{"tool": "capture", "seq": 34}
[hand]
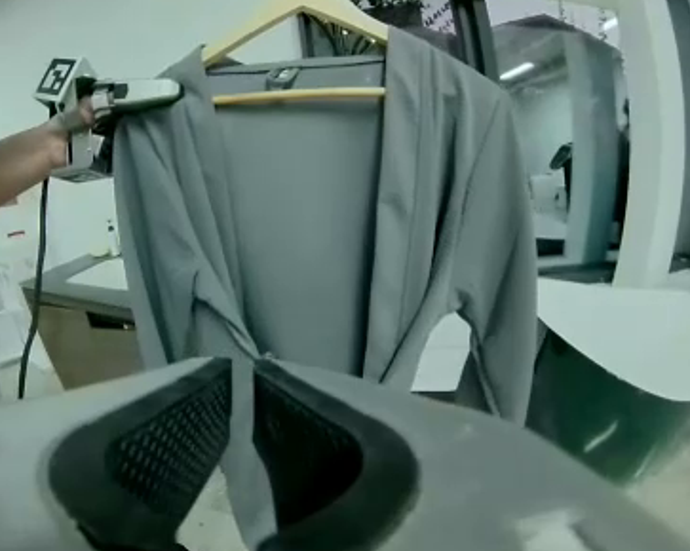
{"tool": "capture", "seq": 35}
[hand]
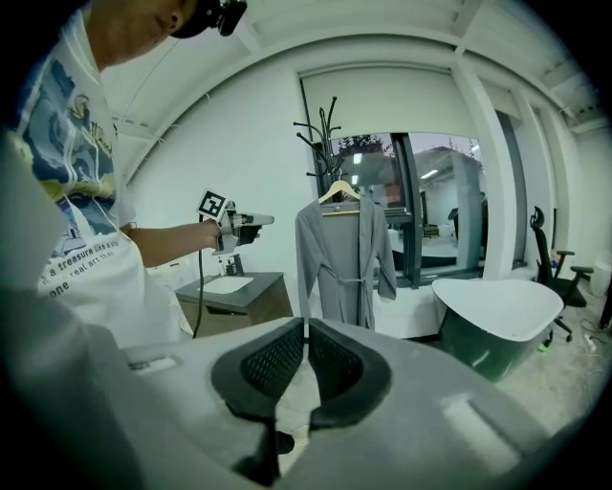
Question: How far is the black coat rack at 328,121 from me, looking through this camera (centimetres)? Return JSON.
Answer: {"value_cm": 59.6}

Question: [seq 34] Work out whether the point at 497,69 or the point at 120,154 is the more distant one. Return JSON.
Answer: {"value": "point at 497,69"}

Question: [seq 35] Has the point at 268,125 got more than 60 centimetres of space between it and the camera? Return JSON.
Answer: {"value": true}

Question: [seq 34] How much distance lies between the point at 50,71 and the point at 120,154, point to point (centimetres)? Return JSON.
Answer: {"value_cm": 14.7}

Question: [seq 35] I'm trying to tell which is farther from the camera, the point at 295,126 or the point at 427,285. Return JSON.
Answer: {"value": "point at 427,285"}

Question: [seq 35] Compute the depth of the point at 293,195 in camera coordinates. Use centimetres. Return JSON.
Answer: {"value_cm": 94.8}

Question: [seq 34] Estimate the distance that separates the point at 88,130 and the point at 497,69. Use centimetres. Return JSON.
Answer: {"value_cm": 138.5}

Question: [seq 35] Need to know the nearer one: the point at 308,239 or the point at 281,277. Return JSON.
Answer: {"value": "point at 308,239"}

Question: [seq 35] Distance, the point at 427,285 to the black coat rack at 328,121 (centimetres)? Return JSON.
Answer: {"value_cm": 146.3}

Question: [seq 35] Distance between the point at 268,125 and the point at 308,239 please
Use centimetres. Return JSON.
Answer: {"value_cm": 98.1}

